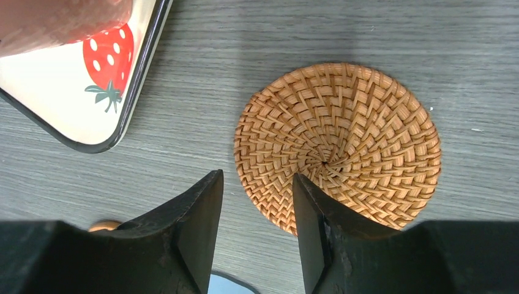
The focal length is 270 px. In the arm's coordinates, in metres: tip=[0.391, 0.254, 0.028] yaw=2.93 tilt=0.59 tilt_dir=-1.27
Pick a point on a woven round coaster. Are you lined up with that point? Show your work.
Woven round coaster: pixel (336, 125)
Going straight down, the gripper lands at: (258, 173)
Error right in the image ≈ 0.040 m
Error up in the image ≈ 0.033 m
Image right, in the arm's axes = (cos(yaw), sin(yaw)) = (cos(2.93), sin(2.93)) = (-0.978, 0.210)
Image up, in the arm's axes = (-sin(yaw), cos(yaw)) = (-0.210, -0.978)
Move = error right · image right + error up · image up = 0.040 · (-0.978, 0.210) + 0.033 · (-0.210, -0.978) = (-0.046, -0.024) m
New position = tip + move = (0.391, 0.254) + (-0.046, -0.024) = (0.345, 0.230) m
Distance to move = √((-0.046)² + (-0.024)²) = 0.052 m
Lined up (within 0.02 m)? 0.052 ≥ 0.02, so no
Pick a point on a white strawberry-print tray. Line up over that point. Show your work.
White strawberry-print tray: pixel (71, 84)
Going straight down, the gripper lands at: (258, 173)
Error right in the image ≈ -0.134 m
Error up in the image ≈ 0.046 m
Image right, in the arm's axes = (cos(yaw), sin(yaw)) = (cos(2.93), sin(2.93)) = (-0.978, 0.210)
Image up, in the arm's axes = (-sin(yaw), cos(yaw)) = (-0.210, -0.978)
Move = error right · image right + error up · image up = -0.134 · (-0.978, 0.210) + 0.046 · (-0.210, -0.978) = (0.121, -0.073) m
New position = tip + move = (0.391, 0.254) + (0.121, -0.073) = (0.512, 0.181) m
Distance to move = √(0.121² + (-0.073)²) = 0.141 m
Lined up before the move (within 0.02 m)? 0.141 ≥ 0.02, so no
